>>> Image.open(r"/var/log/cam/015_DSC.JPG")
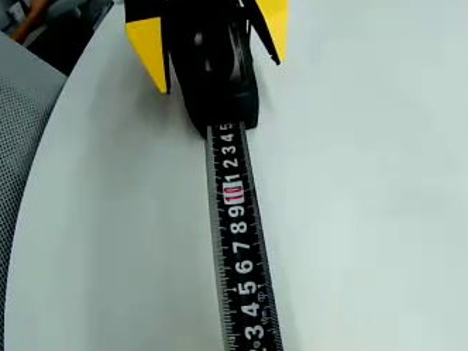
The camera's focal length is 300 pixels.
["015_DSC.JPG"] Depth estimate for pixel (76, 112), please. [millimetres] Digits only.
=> 251
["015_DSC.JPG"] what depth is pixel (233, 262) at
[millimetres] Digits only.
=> 132
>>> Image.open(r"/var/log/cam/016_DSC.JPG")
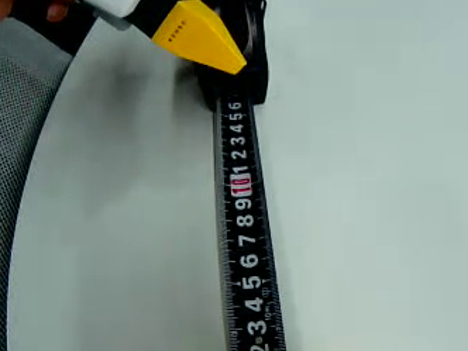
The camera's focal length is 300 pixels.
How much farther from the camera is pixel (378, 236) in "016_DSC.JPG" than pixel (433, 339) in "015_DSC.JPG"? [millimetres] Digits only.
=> 35
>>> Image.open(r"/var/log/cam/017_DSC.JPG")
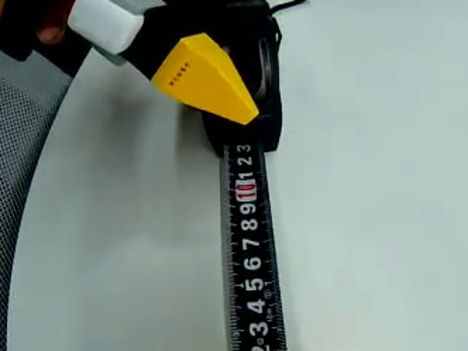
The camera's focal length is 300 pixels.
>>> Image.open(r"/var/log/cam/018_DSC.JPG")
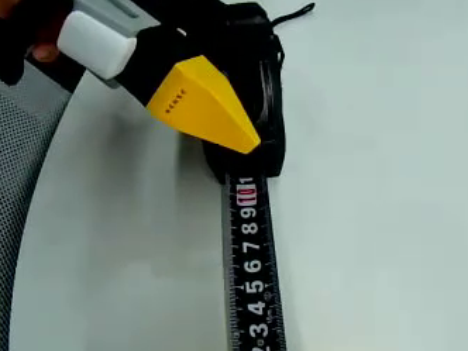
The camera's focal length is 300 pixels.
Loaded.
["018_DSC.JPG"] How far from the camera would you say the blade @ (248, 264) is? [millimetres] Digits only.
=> 128
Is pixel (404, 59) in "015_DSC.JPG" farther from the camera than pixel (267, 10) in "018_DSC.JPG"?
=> No
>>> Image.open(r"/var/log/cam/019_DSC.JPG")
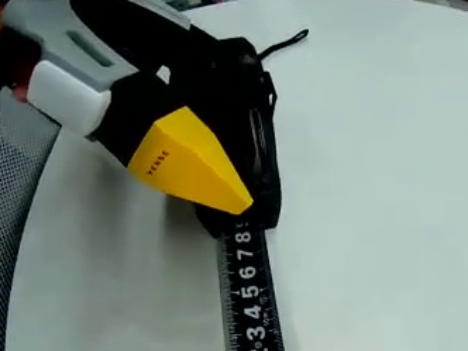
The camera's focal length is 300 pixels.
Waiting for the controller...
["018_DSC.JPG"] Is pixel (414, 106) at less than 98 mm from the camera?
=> No
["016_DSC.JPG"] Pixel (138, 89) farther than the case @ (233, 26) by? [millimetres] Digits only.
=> 74
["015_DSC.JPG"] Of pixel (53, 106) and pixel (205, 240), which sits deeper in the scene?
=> pixel (53, 106)
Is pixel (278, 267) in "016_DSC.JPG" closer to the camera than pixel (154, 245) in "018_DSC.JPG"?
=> Yes
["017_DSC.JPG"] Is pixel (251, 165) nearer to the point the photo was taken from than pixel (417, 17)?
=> Yes
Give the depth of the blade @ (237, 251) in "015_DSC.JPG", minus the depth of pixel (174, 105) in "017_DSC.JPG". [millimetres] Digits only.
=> -86
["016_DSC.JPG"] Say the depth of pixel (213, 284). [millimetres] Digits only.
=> 138
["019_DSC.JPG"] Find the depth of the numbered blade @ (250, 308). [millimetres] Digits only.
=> 117
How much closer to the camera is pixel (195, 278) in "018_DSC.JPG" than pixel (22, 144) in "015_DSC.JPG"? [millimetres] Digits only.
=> 106
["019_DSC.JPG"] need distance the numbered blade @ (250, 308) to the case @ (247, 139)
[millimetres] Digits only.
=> 71
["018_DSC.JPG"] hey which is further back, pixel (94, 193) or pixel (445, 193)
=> pixel (94, 193)
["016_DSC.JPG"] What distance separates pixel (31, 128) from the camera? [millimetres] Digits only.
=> 254
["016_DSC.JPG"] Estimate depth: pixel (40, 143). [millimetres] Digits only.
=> 226
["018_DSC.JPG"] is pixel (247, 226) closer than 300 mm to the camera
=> Yes
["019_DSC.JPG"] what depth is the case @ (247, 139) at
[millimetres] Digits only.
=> 126
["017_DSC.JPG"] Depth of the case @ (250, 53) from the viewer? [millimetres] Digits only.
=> 140
